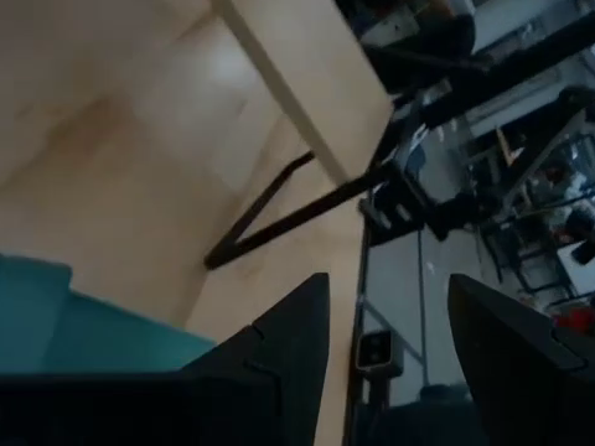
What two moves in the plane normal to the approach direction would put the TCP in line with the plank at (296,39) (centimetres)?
4.9 left, then 8.2 up
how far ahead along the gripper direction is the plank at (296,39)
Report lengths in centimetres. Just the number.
20.0
